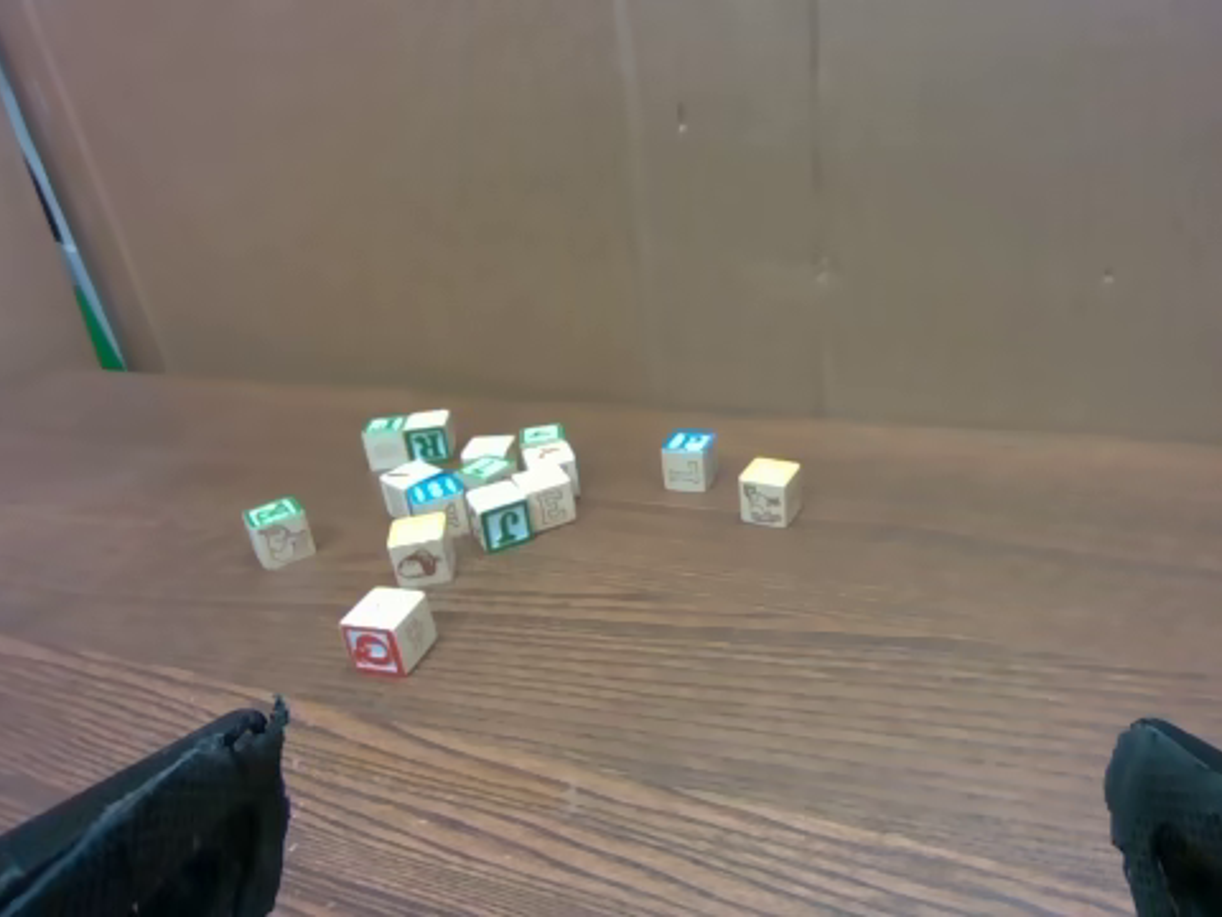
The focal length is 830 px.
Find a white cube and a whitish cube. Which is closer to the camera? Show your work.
White cube: at (770, 480), depth ≈ 49.2 cm
Whitish cube: at (691, 444), depth ≈ 54.4 cm
Depths: 49.2 < 54.4
Closer: white cube
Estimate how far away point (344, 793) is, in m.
0.336
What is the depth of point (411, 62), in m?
0.654
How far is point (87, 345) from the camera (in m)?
0.983
